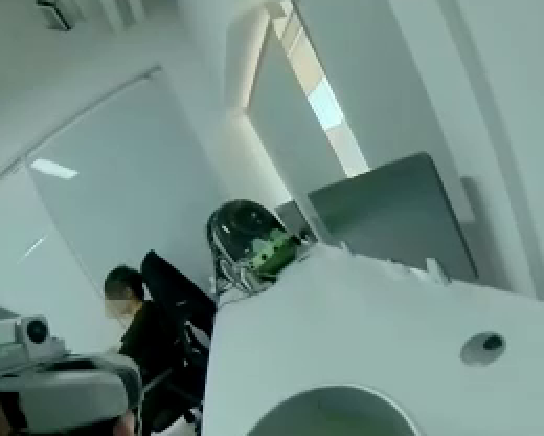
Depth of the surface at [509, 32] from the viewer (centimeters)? approx. 29.7 centimeters
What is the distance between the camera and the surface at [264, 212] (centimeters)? approx. 174.3 centimeters
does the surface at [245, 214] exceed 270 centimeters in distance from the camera no
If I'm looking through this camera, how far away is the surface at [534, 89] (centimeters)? approx. 28.7 centimeters
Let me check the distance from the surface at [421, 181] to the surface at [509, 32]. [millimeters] approx. 258 millimeters
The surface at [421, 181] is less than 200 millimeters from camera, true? no
